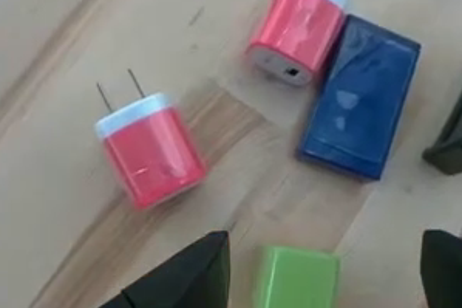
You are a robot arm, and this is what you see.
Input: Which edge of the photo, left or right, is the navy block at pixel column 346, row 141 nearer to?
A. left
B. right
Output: B
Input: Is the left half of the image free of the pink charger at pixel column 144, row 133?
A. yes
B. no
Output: B
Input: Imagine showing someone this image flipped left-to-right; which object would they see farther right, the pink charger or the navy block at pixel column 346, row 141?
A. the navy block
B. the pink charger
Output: B
